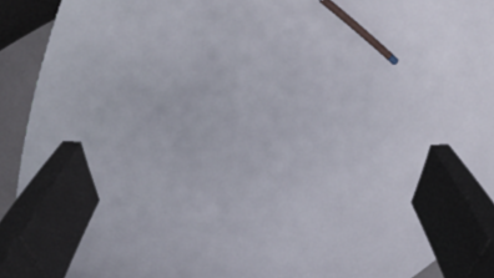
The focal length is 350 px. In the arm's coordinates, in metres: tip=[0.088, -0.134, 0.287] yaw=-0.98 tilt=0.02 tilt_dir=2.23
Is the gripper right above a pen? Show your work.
Pen: at (356, 26)
Where the gripper would land: (261, 13)
Error right in the image: about 0.075 m
Error up in the image: about -0.007 m
Image right, in the arm's axes = (cos(yaw), sin(yaw)) = (cos(-0.98), sin(-0.98)) = (0.557, -0.830)
Image up, in the arm's axes = (-sin(yaw), cos(yaw)) = (0.830, 0.557)
Move = error right * image right + error up * image up = 0.075 * (0.557, -0.830) + (-0.007) * (0.830, 0.557) = (0.036, -0.066) m
New position = tip + move = (0.088, -0.134) + (0.036, -0.066) = (0.124, -0.200) m
Distance to move = sqrt(0.036^2 + (-0.066)^2) = 0.075 m
Lined up (within 0.02 m)? 0.075 >= 0.02, so no
